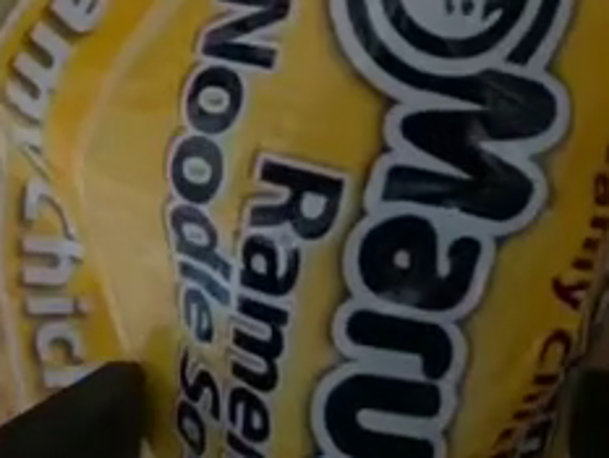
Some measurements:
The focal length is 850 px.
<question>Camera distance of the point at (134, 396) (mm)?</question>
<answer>94mm</answer>
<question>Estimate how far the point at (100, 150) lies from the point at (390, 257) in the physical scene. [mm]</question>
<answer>36mm</answer>
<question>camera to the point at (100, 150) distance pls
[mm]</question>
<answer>94mm</answer>
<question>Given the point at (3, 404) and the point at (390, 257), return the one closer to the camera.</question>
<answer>the point at (390, 257)</answer>
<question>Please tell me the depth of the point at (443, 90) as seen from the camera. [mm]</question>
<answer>76mm</answer>
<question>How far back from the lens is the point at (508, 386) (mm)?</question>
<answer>80mm</answer>
